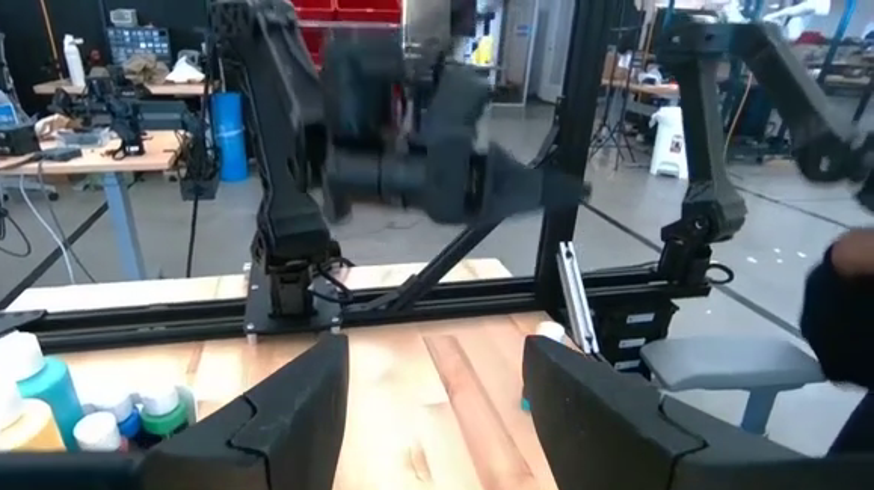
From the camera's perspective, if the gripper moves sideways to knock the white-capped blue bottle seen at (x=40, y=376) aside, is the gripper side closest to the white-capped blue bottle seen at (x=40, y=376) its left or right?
left

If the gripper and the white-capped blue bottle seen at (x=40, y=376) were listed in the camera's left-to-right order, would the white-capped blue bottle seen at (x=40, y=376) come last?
no

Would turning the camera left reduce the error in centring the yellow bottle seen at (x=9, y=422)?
yes

